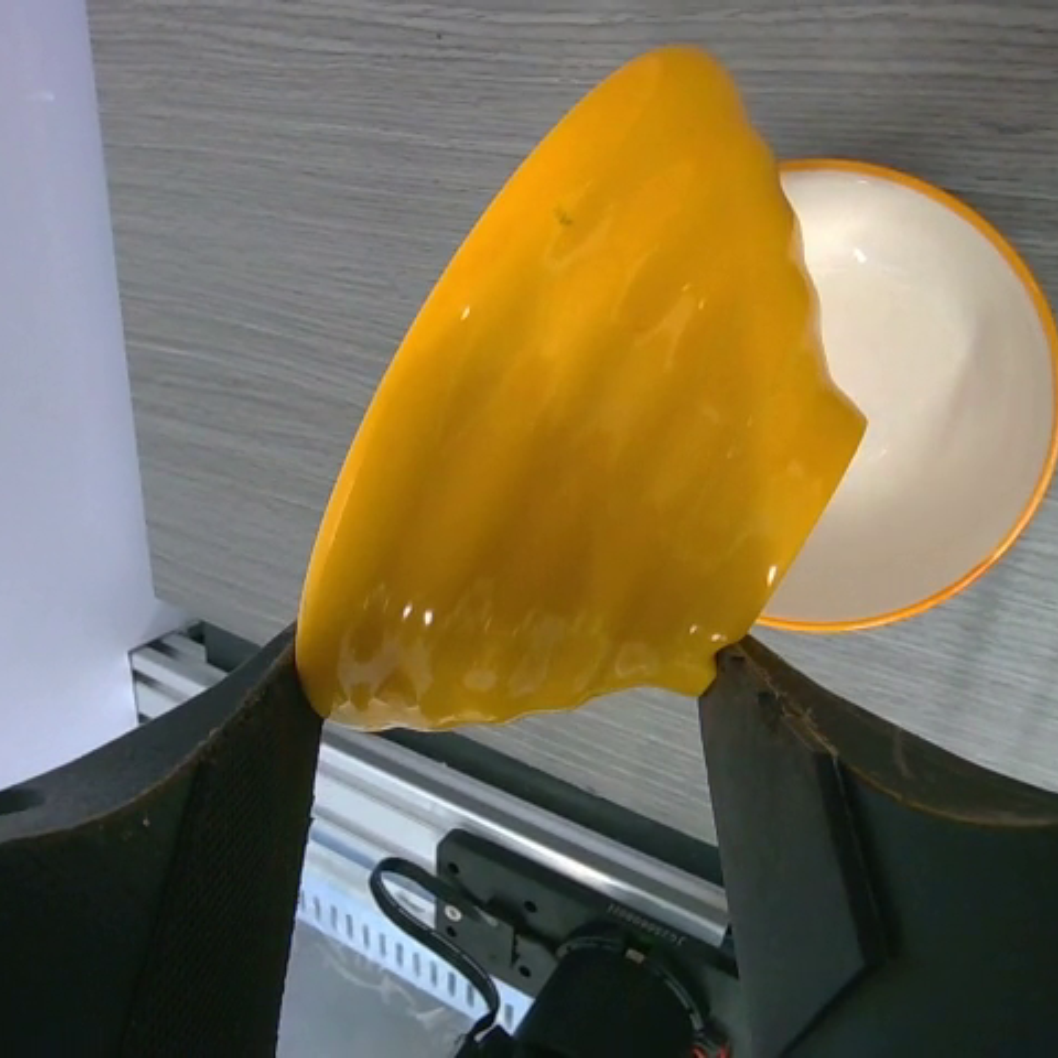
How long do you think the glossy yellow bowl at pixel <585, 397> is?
98 mm

